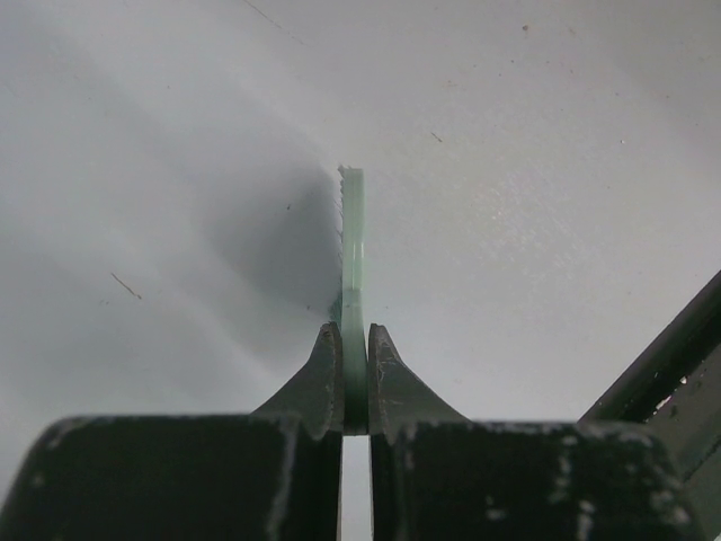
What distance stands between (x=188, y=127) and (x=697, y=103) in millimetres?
382

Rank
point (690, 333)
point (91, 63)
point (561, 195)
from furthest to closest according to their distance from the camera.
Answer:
point (690, 333) → point (561, 195) → point (91, 63)

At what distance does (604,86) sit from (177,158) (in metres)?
0.316

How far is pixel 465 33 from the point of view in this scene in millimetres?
314

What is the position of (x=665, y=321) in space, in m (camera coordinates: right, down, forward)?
(0.241, 0.038, 0.350)

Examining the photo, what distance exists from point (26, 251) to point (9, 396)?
0.320ft

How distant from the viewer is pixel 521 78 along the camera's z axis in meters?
0.321

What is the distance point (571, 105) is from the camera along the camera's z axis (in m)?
0.327

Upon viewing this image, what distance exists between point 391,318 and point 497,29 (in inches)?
8.77

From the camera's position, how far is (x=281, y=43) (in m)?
0.298

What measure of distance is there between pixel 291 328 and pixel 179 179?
12.7 centimetres

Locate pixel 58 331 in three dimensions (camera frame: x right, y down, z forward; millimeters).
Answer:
(-206, 39, 293)

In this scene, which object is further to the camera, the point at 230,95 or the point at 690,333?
the point at 690,333

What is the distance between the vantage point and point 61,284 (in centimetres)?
29.2

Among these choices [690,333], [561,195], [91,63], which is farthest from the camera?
[690,333]

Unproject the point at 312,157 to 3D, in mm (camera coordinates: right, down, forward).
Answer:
(-36, -81, 306)

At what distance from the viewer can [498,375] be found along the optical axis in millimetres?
335

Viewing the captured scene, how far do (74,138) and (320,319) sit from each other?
0.664 feet

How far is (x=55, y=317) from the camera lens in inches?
11.52

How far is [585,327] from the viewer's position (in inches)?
13.43

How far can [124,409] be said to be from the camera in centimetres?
30.2

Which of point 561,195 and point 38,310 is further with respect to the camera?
point 561,195

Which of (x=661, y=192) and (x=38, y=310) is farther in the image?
(x=661, y=192)
